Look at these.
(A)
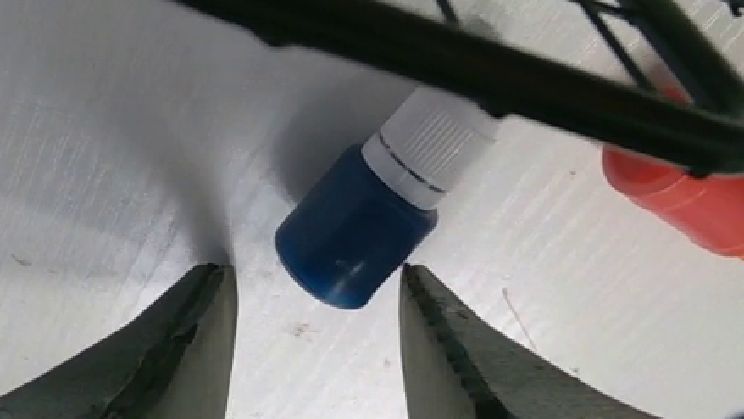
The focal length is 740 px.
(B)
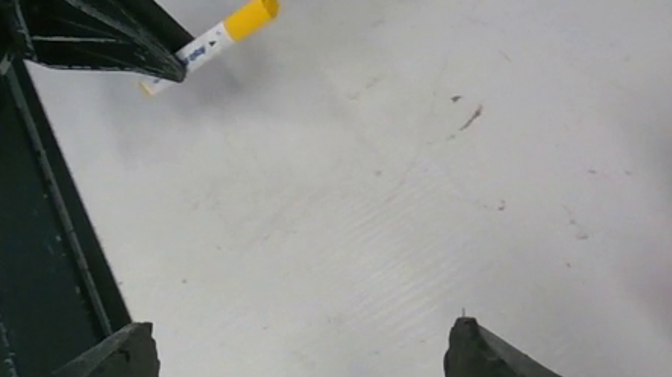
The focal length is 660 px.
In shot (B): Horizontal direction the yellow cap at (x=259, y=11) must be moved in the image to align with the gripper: right.
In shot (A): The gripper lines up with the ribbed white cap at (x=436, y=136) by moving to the right.
